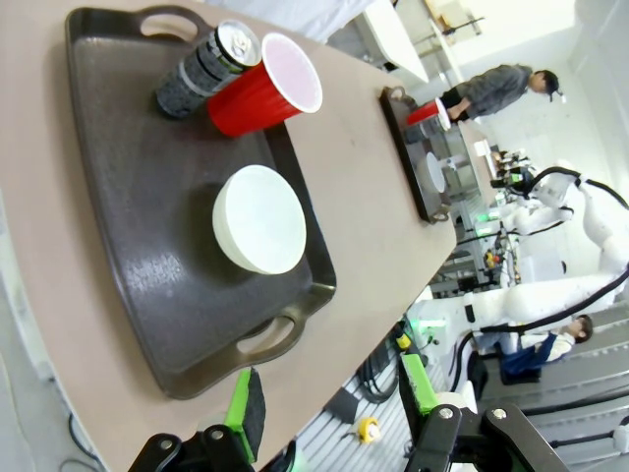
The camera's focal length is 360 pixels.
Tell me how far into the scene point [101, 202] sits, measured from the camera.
27.8 centimetres

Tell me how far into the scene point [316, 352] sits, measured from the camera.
49.1 centimetres

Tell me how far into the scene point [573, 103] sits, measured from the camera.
300.0 centimetres

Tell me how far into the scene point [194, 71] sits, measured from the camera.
28.5 centimetres

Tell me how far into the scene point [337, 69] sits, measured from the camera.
77.8 centimetres

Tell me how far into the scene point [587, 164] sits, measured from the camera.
302.8 centimetres

